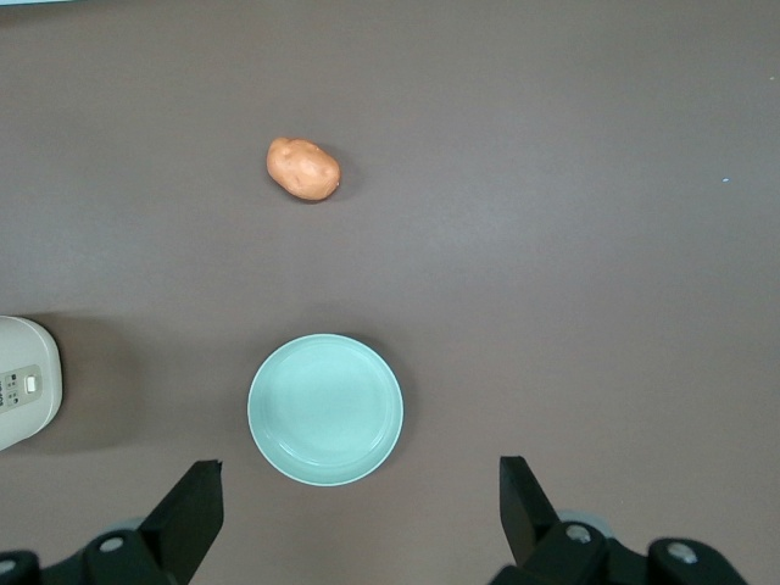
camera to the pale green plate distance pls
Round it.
The pale green plate has a depth from the camera of 24 inches.

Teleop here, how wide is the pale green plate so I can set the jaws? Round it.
The span of the pale green plate from edge to edge is 8 inches.

